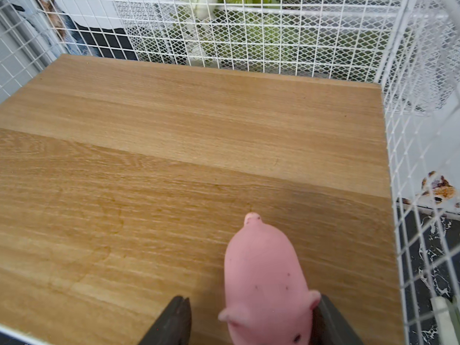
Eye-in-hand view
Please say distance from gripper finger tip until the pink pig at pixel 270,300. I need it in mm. 22
